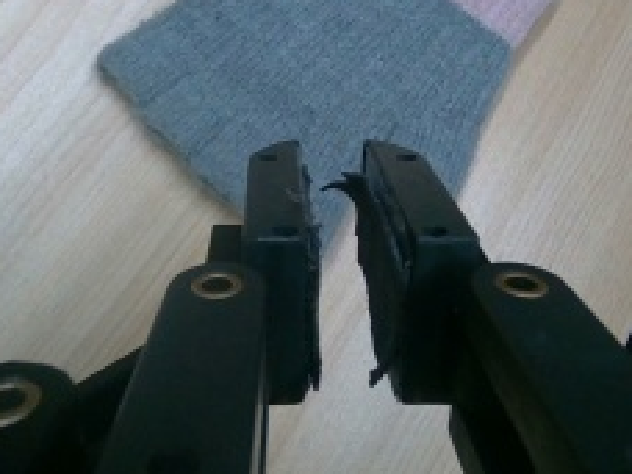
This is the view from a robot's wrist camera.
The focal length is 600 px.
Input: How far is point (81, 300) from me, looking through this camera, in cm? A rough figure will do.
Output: Depth: 17 cm.
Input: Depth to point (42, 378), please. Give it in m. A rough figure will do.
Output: It's roughly 0.06 m from the lens.
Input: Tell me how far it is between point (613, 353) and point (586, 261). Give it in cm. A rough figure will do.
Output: I'd say 16 cm.
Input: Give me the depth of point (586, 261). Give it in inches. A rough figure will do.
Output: Its depth is about 8 in.
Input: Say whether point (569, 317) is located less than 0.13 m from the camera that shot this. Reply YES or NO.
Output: YES.
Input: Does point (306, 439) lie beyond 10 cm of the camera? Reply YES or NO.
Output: YES.
